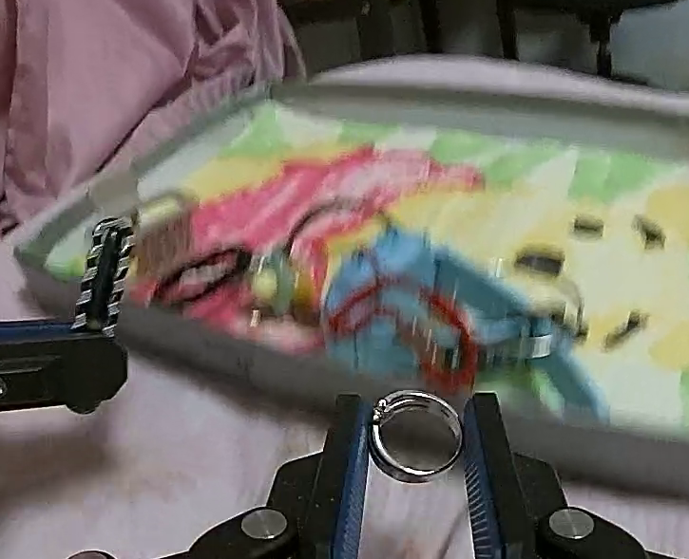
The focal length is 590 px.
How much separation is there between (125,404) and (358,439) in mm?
144

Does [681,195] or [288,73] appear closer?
[681,195]

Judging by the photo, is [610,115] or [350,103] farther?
[350,103]

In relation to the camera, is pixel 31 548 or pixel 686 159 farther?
pixel 686 159

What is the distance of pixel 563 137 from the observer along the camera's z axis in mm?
342

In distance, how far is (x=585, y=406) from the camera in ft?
0.515

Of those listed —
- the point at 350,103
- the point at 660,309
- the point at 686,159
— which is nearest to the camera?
the point at 660,309

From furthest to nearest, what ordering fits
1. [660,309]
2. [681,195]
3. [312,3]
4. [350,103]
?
1. [312,3]
2. [350,103]
3. [681,195]
4. [660,309]

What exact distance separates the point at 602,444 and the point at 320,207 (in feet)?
0.702

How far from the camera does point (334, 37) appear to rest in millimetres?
1165

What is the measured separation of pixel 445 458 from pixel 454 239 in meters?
0.159

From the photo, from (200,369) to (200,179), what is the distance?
0.187 m

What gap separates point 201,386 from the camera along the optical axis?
22.1 centimetres

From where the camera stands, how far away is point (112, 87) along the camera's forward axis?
31.86 inches

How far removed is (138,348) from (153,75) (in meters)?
0.750

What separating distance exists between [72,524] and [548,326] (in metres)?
0.169

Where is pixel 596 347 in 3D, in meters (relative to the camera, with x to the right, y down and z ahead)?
(0.093, 0.026, 0.202)

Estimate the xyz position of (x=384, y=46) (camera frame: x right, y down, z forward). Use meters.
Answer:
(0.067, -0.427, 1.014)

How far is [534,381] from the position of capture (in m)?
0.186

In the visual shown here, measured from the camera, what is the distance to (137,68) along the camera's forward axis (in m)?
0.841

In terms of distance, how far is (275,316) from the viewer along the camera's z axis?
0.811 ft

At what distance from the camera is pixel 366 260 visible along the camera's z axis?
19.9 cm

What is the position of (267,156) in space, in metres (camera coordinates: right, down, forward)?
(-0.054, -0.084, 0.394)
